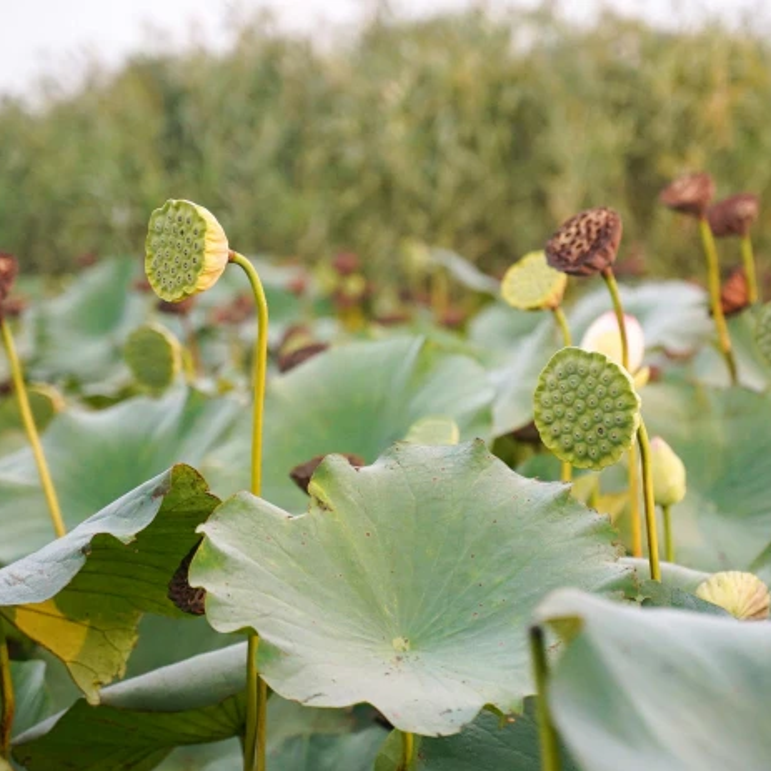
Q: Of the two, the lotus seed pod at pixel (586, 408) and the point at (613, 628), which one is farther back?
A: the lotus seed pod at pixel (586, 408)
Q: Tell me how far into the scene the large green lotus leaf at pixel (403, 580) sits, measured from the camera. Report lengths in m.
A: 1.37 m
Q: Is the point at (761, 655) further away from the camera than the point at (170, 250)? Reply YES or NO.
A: NO
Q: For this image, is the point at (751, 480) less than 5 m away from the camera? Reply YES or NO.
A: YES
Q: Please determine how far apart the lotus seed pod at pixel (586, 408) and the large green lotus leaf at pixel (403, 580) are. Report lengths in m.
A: 0.23 m
